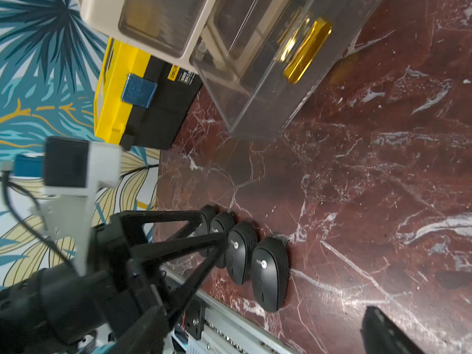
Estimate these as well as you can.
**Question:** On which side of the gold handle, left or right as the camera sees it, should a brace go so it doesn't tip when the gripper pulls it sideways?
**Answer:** Left.

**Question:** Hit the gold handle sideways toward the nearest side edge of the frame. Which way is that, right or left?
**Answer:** Right.

